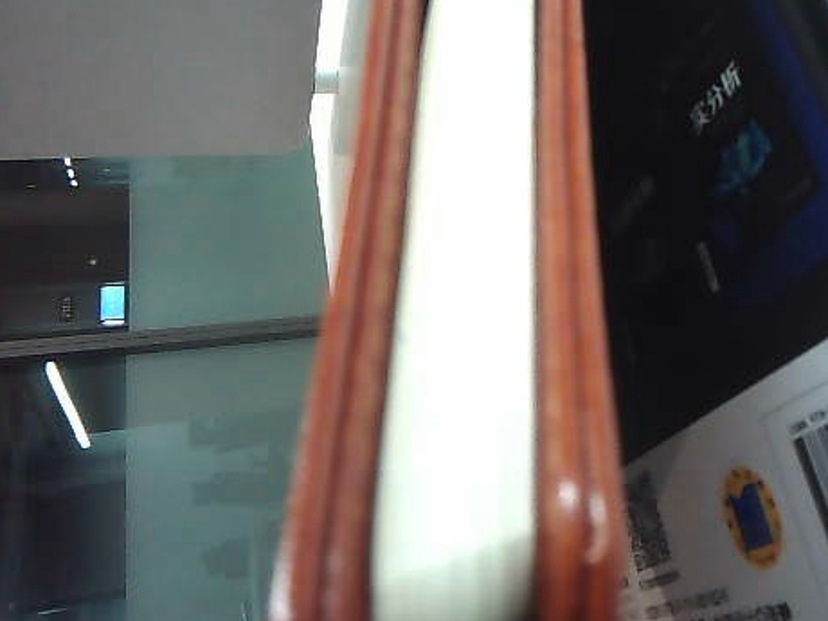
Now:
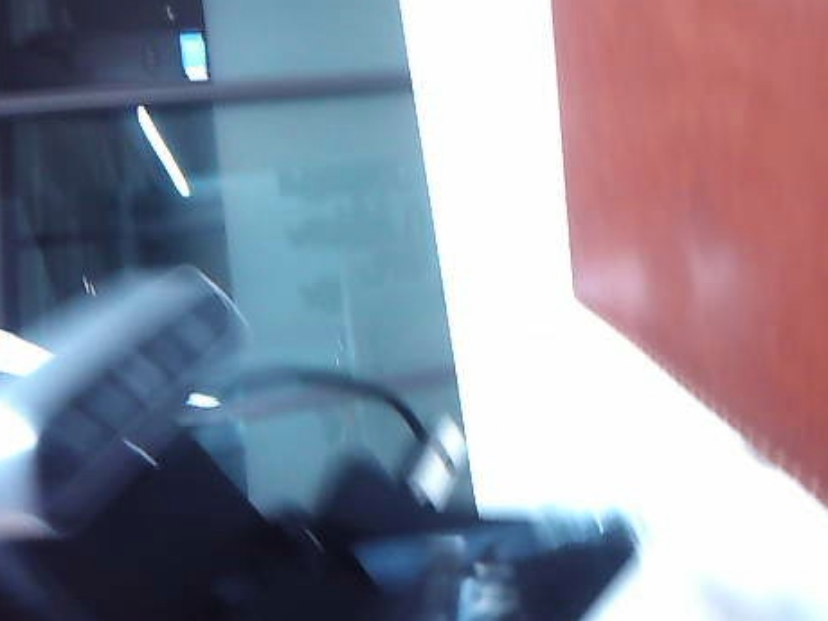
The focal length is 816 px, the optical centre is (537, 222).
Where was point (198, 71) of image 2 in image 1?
[116, 321]
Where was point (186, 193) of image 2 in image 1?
[86, 447]
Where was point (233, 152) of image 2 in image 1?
[142, 403]
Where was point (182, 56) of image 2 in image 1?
[101, 307]
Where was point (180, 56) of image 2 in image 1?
[99, 307]
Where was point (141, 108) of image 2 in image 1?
[50, 363]
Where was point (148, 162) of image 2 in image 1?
[50, 418]
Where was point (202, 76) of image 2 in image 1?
[119, 326]
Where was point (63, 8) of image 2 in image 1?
out of view
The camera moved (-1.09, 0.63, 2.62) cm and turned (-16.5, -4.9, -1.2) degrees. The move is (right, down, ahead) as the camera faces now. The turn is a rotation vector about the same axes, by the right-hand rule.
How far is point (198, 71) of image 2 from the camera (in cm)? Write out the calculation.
Same point in image 1: (116, 321)
Lens distortion: small
Without the rotation = (116, 321) rotated by (16.5, 4.9, 1.2) degrees = (199, 77)
Parallax in y = 77 - 71 = 6 px, too small to triangulate
Depth by eye ≈ 303.6 cm
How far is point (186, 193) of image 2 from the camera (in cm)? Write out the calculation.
Same point in image 1: (86, 447)
Lens distortion: small
Without the rotation = (86, 447) rotated by (16.5, 4.9, 1.2) degrees = (185, 194)
Parallax in x = 185 - 186 = -1 px, too small to triangulate
Depth by eye ≈ 291.6 cm
